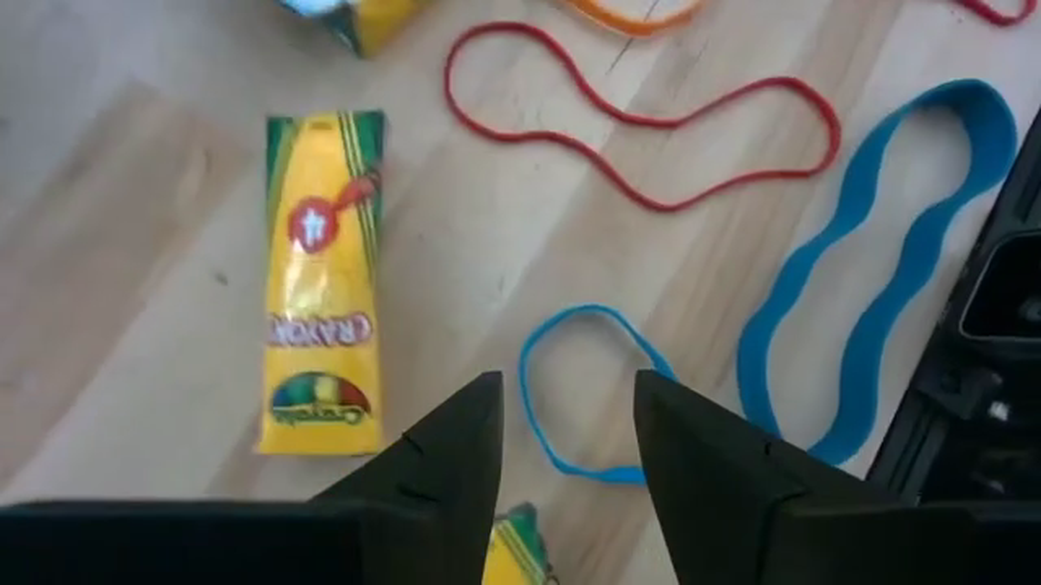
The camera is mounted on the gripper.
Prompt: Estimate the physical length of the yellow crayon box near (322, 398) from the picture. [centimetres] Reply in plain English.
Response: Best guess, 9.0 centimetres.

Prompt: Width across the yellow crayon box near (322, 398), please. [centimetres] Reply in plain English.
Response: Somewhere near 2.6 centimetres.

